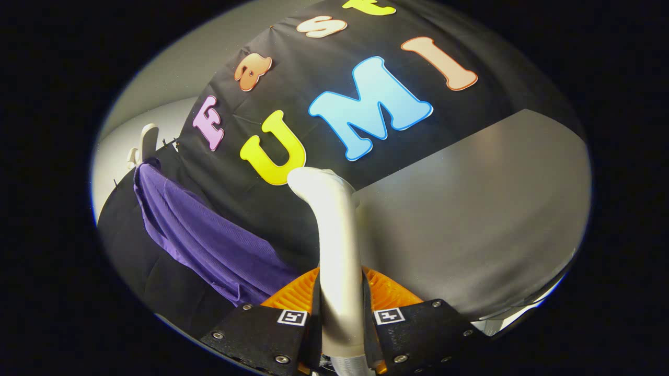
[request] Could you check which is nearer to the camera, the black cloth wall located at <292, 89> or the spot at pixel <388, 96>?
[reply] The nearer one is the spot at pixel <388, 96>.
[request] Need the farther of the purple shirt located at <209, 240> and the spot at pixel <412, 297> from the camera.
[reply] The purple shirt located at <209, 240>, it's more distant.
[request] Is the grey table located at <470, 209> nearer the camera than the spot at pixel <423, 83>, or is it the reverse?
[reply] Looks like the grey table located at <470, 209>.
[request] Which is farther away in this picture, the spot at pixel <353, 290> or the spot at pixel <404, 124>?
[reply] The more distant is the spot at pixel <404, 124>.
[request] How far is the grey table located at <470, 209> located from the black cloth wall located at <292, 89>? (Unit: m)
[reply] 0.704 m or so.
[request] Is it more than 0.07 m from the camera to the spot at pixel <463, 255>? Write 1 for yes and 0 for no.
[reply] 1
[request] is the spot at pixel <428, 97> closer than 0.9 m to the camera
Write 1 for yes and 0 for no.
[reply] 1
